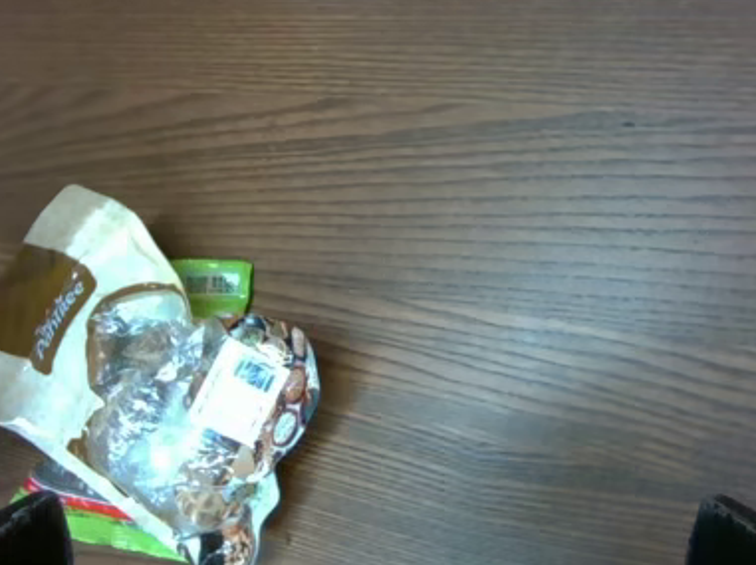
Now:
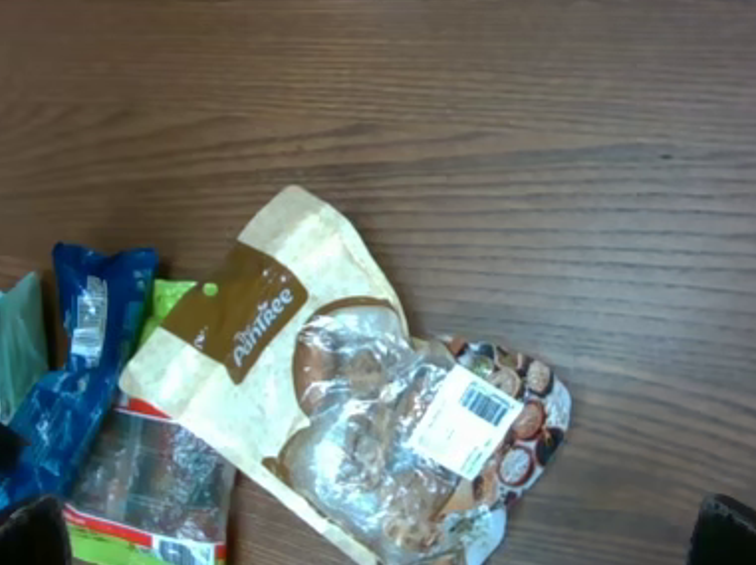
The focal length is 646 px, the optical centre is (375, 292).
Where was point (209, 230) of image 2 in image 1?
[184, 207]
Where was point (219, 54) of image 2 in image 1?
[190, 32]
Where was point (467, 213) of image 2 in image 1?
[437, 183]
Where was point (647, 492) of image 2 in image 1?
[615, 447]
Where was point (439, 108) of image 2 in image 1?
[408, 81]
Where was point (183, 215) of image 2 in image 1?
[157, 192]
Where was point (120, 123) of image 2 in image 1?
[91, 103]
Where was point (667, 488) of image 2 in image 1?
[634, 442]
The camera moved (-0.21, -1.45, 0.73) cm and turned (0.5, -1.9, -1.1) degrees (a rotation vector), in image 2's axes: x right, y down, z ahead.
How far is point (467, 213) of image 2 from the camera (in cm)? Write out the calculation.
In image 1: (437, 183)
Lens distortion: small
Corrected for the turn = (437, 183) rotated by (-0.5, 1.9, 1.1) degrees = (461, 190)
Parallax in y = 190 - 213 = -23 px
Pixels from centre = 190 - 292 = -102 px
Depth = (focal length × move down - pixels from centre × move ahead) / parallax = (646 × (-1.45) - (-102) × 0.73) / (-23) = (-936.7 - (-74.46)) / (-23) = -862.24 / (-23) = 37.5 cm
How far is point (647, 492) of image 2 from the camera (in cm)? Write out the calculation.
In image 1: (615, 447)
Lens distortion: small
Corrected for the turn = (615, 447) rotated by (-0.5, 1.9, 1.1) degrees = (637, 460)
Parallax in y = 460 - 492 = -32 px
Pixels from centre = 460 - 292 = 168 px
Depth = (focal length × move down - pixels from centre × move ahead) / parallax = (646 × (-1.45) - 168 × 0.73) / (-32) = (-936.7 - 122.64) / (-32) = -1059.34 / (-32) = 33.1 cm
